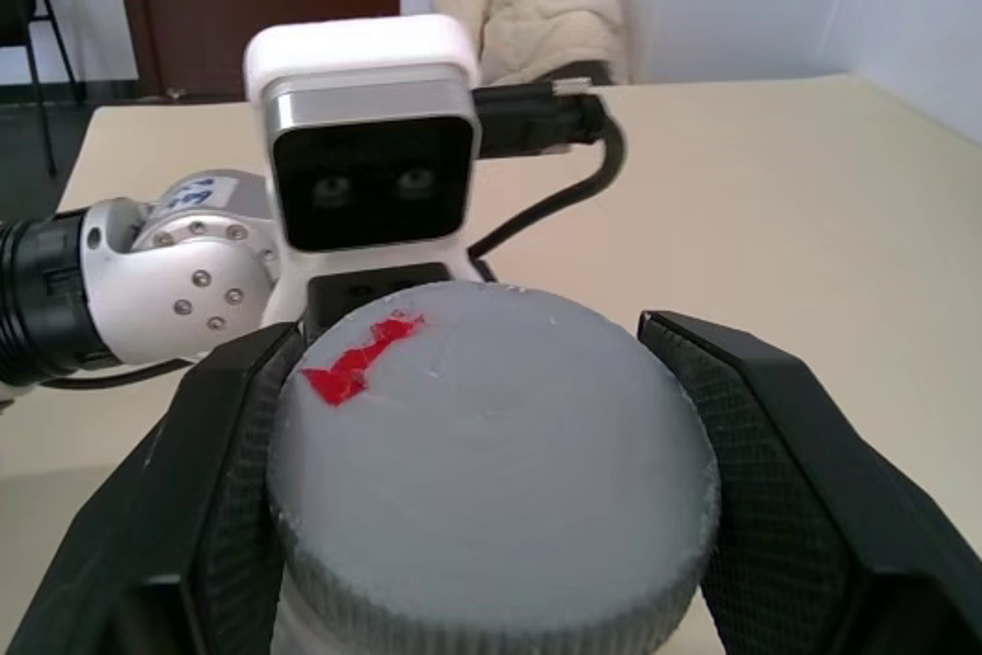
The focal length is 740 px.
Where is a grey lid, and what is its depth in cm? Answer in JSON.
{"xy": [497, 518], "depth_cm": 7.3}
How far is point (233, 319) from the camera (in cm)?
23.2
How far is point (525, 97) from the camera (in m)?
0.165
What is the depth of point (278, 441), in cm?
8.1
